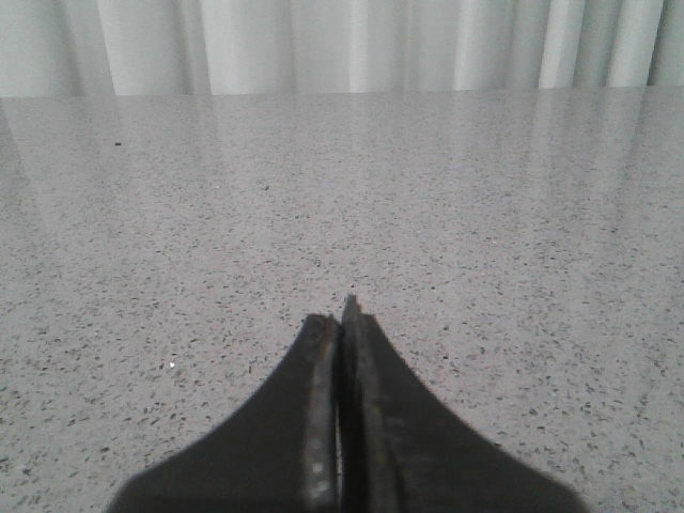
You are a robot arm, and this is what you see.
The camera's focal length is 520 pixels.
[INFO] the surface at column 301, row 356 camera distance: 9.8 centimetres.
[INFO] estimated depth of the surface at column 130, row 460: 17.8 centimetres.
[INFO] foreground pick, the surface at column 248, row 281 vs the surface at column 317, row 476: The surface at column 317, row 476.
[INFO] nearer of the surface at column 405, row 394 and the surface at column 524, row 438: The surface at column 405, row 394.
[INFO] measured depth of the surface at column 656, row 59: 67.2 centimetres.
[INFO] est. distance the surface at column 317, row 476 to the surface at column 248, row 281: 21.9 centimetres.
[INFO] the surface at column 524, row 438 to the surface at column 405, row 394 dist: 12.0 centimetres.
